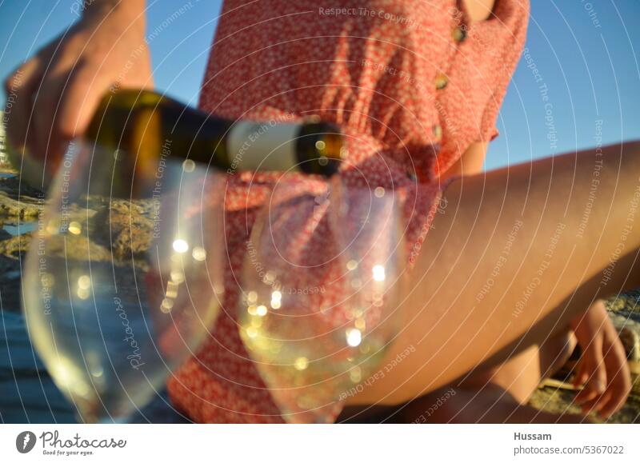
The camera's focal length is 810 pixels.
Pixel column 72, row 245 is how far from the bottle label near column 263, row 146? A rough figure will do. 180 millimeters
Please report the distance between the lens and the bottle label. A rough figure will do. 555 millimeters
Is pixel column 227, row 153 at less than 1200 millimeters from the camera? yes
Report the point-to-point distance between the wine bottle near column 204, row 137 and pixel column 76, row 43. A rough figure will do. 125 millimeters
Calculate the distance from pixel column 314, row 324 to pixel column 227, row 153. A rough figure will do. 139 millimeters
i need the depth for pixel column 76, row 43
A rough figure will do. 568 millimeters
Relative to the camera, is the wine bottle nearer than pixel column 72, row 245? yes
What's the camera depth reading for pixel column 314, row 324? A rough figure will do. 582 millimeters
